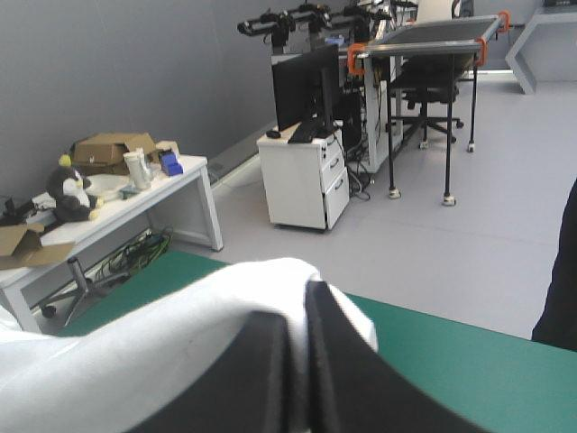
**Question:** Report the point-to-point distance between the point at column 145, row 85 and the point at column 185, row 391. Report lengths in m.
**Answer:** 2.94

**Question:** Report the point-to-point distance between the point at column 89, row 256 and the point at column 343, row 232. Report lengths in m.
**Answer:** 1.45

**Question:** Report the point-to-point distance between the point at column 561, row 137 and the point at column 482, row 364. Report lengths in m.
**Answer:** 3.39

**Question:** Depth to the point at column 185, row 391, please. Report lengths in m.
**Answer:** 0.07

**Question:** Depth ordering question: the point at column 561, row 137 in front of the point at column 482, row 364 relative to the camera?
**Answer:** no

